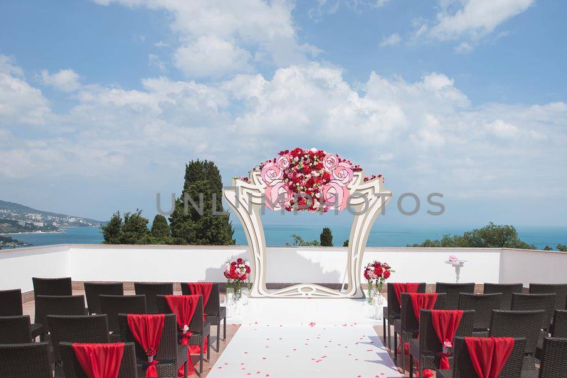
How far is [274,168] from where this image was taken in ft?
29.0

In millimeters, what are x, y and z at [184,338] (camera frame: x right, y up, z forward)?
(-978, -1489, 4635)

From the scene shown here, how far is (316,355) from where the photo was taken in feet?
18.6

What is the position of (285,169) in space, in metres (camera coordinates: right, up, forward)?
(0.04, 0.36, 8.81)

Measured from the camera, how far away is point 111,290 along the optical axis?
5.79m

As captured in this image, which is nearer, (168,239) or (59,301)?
(59,301)

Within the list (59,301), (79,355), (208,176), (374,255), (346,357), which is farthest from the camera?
(208,176)

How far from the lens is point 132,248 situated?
11.8m

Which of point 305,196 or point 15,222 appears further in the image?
point 15,222

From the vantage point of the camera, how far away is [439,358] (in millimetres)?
4131

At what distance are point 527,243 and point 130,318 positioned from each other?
16.1 metres

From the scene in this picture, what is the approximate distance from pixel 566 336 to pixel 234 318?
5135 mm

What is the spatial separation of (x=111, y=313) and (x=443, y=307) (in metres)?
3.53

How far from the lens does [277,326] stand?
24.0 ft

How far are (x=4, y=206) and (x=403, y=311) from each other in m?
48.5

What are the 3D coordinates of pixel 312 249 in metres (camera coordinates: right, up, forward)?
(0.74, -1.52, 11.55)

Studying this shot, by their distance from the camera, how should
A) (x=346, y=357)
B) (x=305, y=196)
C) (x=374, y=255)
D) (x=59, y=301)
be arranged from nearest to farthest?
1. (x=59, y=301)
2. (x=346, y=357)
3. (x=305, y=196)
4. (x=374, y=255)

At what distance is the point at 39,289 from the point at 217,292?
2.35 m

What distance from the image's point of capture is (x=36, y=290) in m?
6.08

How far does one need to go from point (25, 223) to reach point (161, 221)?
697 cm

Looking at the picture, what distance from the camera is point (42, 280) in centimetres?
604

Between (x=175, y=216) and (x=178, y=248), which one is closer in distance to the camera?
(x=178, y=248)

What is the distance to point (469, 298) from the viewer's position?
475 cm
